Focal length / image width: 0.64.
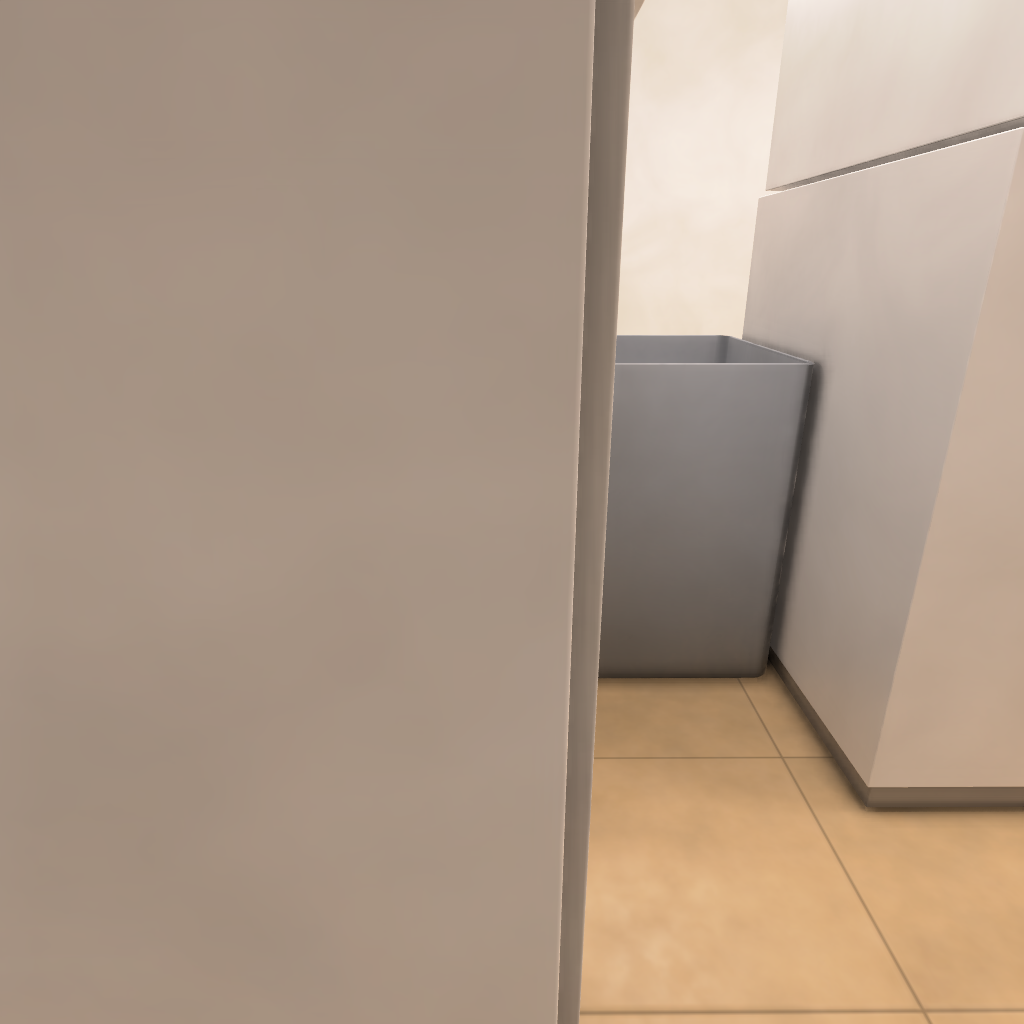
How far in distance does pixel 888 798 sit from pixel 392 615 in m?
1.002

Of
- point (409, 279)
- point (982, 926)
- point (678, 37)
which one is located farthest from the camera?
point (678, 37)

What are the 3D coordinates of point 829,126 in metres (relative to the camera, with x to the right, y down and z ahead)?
(0.503, -0.610, 1.056)

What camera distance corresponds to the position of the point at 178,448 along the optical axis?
7.48 inches

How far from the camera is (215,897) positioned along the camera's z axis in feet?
0.821

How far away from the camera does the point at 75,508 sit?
196mm

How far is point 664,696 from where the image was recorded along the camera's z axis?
1194mm

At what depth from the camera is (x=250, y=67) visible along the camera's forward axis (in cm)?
15.8

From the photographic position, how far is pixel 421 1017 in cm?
27.4

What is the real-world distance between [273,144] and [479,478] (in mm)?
99

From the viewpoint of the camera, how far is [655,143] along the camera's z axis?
337.2cm

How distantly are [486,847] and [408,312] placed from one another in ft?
0.616

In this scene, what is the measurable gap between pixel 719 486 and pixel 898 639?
1.199ft

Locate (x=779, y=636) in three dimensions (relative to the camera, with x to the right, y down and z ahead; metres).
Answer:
(0.487, 0.227, 1.215)

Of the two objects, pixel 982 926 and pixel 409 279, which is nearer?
pixel 409 279

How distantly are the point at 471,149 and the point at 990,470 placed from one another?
815 mm

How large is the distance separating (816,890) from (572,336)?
2.952 ft

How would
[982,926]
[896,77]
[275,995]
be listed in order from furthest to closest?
1. [896,77]
2. [982,926]
3. [275,995]

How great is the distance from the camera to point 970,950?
752mm

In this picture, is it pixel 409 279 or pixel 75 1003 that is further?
pixel 75 1003

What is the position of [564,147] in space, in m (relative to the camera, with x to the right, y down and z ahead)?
(0.013, -0.090, 0.164)

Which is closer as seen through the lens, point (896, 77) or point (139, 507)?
point (139, 507)

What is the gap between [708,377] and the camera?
3.442 feet
